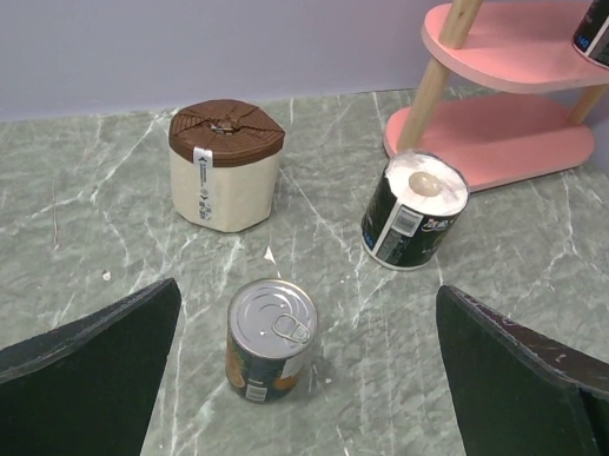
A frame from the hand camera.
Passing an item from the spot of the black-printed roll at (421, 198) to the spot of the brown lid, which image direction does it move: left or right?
left
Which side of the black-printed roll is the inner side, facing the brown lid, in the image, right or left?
left
